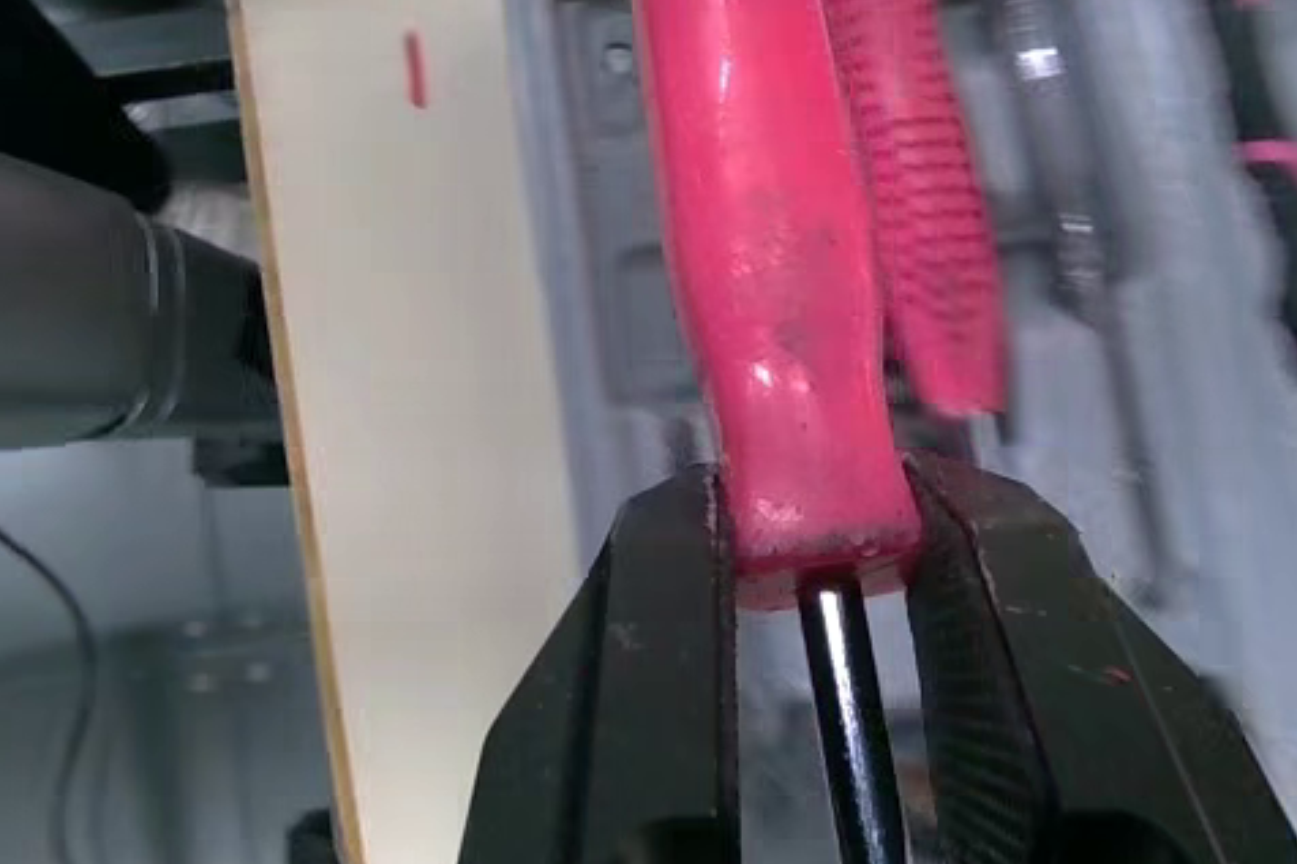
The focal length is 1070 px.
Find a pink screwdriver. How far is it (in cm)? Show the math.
Pixel: (761, 159)
Edges: (720, 451), (886, 425)
Size in the image = √((886 − 720)² + (451 − 425)²) = 168 px
Physical size ≈ 1.5 cm
Depth = focal length × physical size ÷ size in the image = 1070 × 1.5 ÷ 168 = 9.6 cm
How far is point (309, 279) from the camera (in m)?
0.203
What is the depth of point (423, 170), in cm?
20.7
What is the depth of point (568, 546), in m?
0.197
